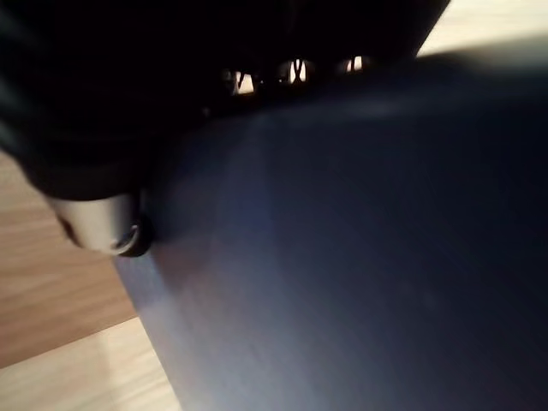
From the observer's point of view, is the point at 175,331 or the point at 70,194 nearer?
the point at 70,194

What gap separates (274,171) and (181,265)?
62mm

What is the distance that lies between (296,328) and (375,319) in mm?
38

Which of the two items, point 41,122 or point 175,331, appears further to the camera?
point 175,331

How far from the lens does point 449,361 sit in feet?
0.199

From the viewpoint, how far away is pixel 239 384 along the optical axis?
12.2 cm

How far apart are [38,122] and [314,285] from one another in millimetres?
73

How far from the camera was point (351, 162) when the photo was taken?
5.1cm

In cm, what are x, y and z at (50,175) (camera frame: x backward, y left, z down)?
(-7.1, 5.5, -1.2)

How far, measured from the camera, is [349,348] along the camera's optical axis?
7.4 centimetres

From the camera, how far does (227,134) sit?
0.225 feet

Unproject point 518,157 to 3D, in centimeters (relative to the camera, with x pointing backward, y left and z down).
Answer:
(-3.6, -3.5, -0.8)

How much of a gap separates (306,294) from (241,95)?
0.052 metres

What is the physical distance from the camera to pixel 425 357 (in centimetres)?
6.1

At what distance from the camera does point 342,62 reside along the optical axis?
72mm

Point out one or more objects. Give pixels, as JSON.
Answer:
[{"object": "dark blue flat folder", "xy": [360, 256]}]

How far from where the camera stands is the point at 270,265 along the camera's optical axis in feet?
0.237

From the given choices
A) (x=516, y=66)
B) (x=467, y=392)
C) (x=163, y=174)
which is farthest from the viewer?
(x=163, y=174)
